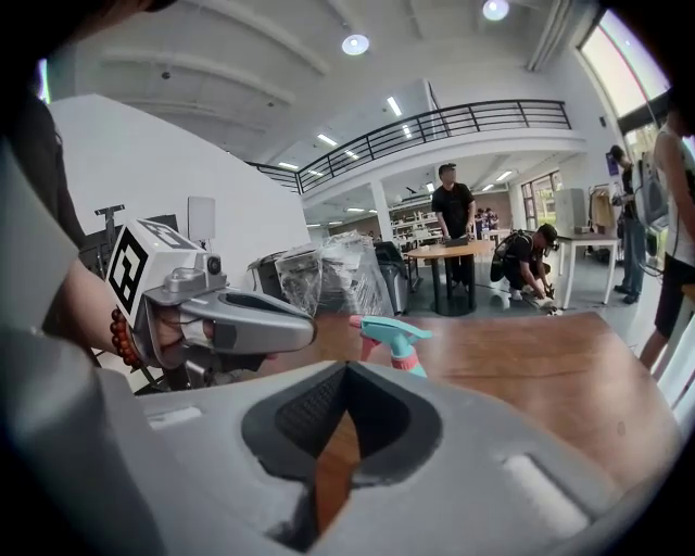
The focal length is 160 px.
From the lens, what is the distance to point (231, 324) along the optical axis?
0.091 m

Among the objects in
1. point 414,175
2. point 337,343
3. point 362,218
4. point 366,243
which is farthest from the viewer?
point 362,218

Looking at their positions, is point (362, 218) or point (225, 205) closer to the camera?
point (225, 205)

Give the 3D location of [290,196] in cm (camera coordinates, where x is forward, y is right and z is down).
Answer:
(248.5, -97.2, -137.8)

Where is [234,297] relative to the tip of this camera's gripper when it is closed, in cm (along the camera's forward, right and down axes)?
(4.0, -11.0, -3.4)

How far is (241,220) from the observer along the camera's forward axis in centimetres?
169.4

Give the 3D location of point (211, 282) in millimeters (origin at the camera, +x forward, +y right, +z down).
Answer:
(130, -131, 4)

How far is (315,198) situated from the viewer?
4.349 meters

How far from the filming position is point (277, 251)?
2158 mm

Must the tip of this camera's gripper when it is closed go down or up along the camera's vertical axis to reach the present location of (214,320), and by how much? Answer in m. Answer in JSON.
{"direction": "up", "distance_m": 0.025}

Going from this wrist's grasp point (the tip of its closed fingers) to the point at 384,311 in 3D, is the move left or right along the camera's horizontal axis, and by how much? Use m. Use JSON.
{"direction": "right", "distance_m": 0.279}

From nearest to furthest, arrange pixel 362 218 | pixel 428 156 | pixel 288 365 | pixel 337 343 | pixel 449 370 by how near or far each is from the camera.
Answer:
pixel 449 370 → pixel 288 365 → pixel 337 343 → pixel 428 156 → pixel 362 218

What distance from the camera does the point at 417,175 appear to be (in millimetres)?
3449

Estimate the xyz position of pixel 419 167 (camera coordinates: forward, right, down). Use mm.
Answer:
(2936, 1496, -2350)

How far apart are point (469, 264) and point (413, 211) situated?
2728mm

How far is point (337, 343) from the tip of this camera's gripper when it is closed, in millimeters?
394

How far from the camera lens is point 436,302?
175.7cm

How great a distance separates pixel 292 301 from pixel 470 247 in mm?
1662

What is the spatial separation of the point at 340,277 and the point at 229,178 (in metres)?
1.946

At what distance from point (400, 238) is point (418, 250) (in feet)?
7.123

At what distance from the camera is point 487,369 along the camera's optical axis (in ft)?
0.795

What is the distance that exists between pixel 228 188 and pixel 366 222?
444.8cm

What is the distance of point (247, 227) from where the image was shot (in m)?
1.756

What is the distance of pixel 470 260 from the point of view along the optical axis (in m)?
1.495

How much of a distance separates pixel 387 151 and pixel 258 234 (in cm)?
361.3

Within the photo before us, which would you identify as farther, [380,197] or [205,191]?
[380,197]
